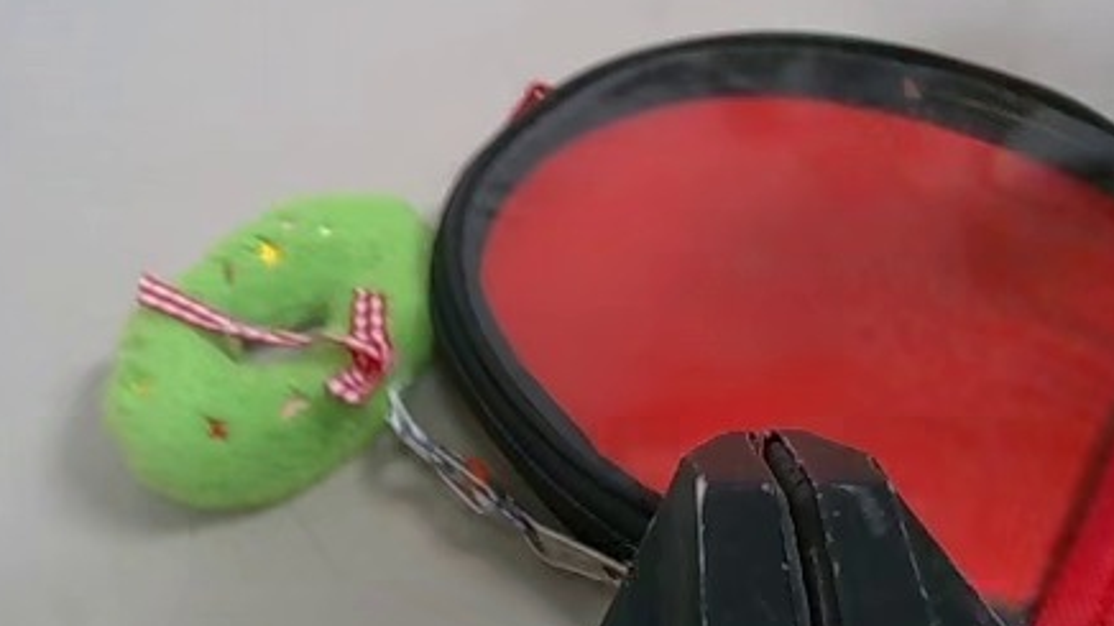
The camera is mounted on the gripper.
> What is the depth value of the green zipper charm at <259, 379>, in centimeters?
It's 18.2cm away.
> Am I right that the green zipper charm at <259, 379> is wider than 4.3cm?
yes
